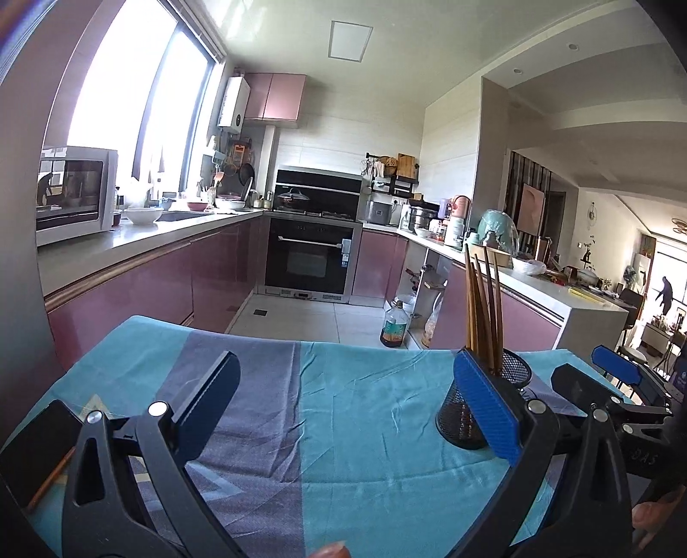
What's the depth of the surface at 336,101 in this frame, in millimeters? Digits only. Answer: 2502
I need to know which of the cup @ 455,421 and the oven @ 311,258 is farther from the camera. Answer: oven
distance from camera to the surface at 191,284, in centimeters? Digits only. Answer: 97.5
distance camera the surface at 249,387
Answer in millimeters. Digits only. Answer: 283
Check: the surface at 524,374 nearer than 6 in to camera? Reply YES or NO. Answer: NO
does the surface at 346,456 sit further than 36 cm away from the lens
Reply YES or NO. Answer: NO
